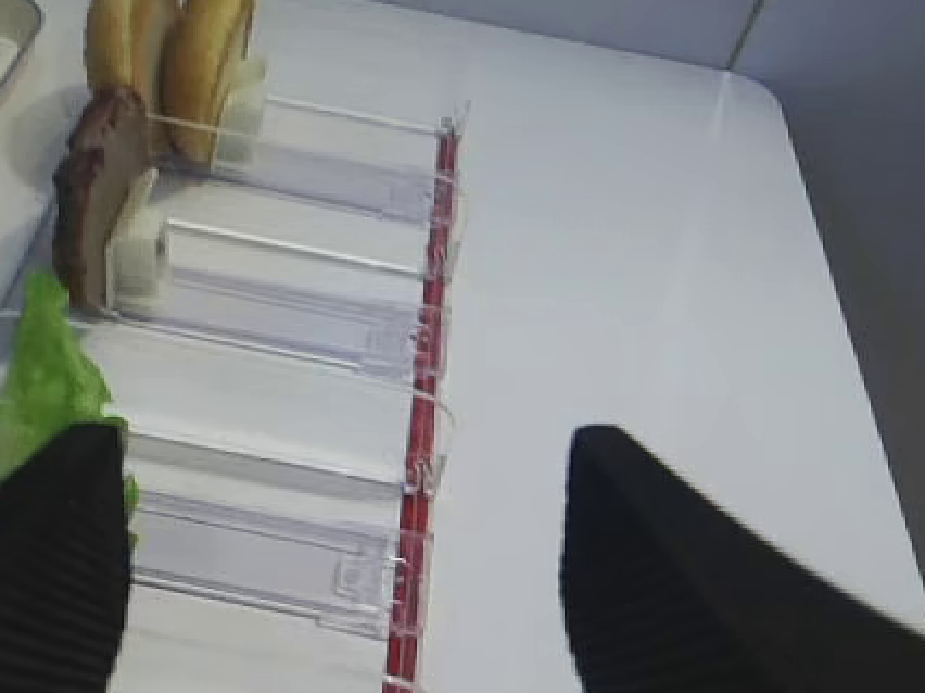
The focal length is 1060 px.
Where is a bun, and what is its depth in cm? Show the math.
Location: (209, 40)
Edge pixels: (166, 43), (236, 66)
Apparent size = √((236 - 166)² + (66 - 43)²) = 74 px
Actual size ≈ 3.3 cm
Distance from the camera = focal length × actual size / apparent size = 1060 × 3.3 / 74 = 47.3 cm
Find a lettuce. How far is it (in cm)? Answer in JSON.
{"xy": [55, 389], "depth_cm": 31.2}
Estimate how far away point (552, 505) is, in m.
0.421
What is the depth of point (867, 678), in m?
0.068
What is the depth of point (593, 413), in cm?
45.8
